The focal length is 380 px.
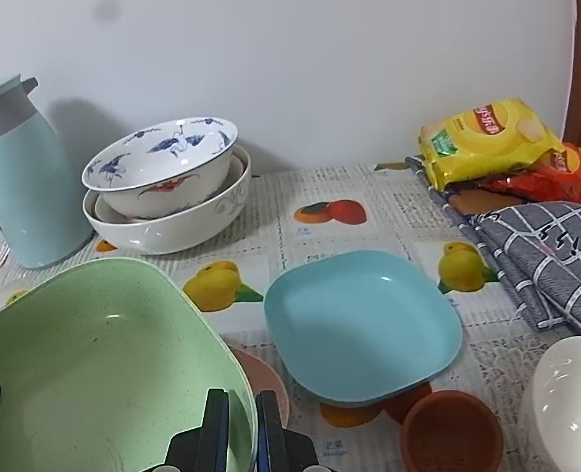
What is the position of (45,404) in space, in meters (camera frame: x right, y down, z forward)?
(-0.109, 0.072, 0.132)

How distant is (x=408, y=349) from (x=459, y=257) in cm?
12.9

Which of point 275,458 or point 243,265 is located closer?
point 275,458

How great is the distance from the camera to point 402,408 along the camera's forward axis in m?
0.241

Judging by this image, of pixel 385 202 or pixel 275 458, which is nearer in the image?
pixel 275 458

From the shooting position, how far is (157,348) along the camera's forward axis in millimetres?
148

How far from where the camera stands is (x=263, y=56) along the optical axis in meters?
0.453

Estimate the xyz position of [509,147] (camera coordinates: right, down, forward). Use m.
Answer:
(0.261, -0.115, 0.392)

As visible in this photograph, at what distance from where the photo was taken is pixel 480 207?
1.376 feet

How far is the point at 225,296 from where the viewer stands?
0.336m

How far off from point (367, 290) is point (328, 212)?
13.9 cm

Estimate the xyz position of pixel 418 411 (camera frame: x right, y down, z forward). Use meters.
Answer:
(0.085, 0.107, 0.214)

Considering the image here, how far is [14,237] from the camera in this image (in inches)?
14.96

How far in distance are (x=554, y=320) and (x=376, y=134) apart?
0.349 metres

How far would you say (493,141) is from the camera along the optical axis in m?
0.404

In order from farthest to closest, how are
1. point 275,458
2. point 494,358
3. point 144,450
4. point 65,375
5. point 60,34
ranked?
point 60,34 > point 494,358 > point 65,375 > point 144,450 > point 275,458

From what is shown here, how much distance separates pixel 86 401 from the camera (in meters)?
0.133

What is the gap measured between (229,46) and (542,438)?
1.629 feet

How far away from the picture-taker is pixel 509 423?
0.224 metres

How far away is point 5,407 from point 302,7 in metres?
0.496

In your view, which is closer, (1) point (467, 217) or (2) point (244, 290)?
(2) point (244, 290)

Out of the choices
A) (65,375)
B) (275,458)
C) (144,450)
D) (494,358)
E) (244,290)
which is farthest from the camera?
(244,290)

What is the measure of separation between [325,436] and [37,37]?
0.556 metres
